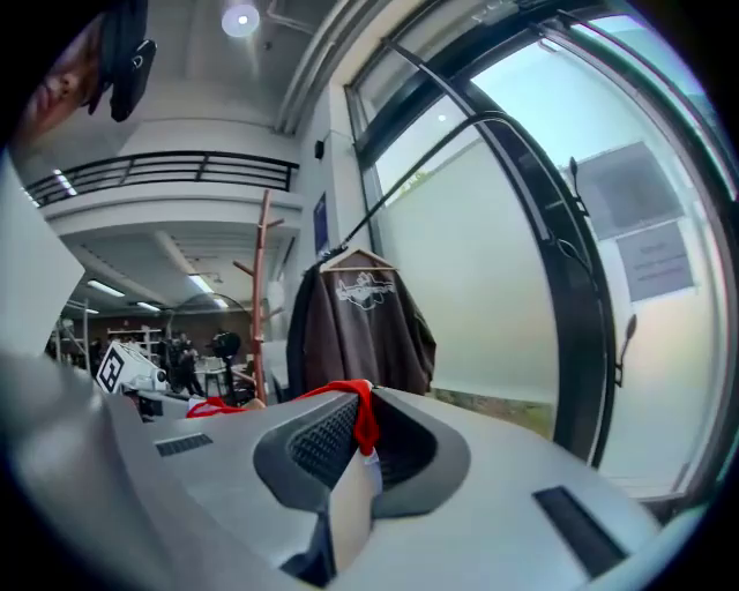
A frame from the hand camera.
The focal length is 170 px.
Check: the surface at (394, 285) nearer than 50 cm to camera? No.
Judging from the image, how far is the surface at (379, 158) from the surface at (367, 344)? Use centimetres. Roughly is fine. 152 cm.
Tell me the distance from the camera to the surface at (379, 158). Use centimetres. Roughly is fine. 126 cm.
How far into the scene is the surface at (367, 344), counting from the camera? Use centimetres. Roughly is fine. 64 cm.
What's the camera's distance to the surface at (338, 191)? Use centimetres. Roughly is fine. 114 cm.
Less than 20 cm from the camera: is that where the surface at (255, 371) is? No.
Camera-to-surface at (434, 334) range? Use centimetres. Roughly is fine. 90 cm.
